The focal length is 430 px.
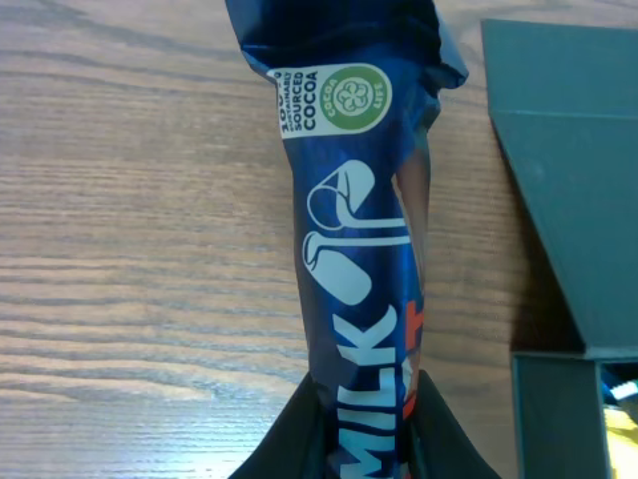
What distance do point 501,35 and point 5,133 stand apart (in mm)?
344

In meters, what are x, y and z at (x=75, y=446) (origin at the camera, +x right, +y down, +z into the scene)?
(-0.133, 0.113, 0.249)

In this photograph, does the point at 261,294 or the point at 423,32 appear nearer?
the point at 423,32

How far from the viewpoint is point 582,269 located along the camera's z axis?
214mm

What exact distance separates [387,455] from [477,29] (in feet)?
1.077

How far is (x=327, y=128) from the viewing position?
65mm

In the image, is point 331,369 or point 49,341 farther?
point 49,341

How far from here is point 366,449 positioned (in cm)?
7.2

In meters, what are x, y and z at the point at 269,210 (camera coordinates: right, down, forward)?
(-0.031, -0.018, 0.280)

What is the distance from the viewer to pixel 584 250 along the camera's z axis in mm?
221

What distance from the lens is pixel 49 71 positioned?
298 mm

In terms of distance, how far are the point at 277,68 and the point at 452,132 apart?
25.3 centimetres

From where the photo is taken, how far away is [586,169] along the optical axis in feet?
0.865

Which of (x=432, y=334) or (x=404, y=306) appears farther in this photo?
(x=432, y=334)

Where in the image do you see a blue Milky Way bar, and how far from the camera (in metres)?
(360,266), 0.066 metres

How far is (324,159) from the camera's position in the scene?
0.214 feet

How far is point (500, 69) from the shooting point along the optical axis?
30.6 cm

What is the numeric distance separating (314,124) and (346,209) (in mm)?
14
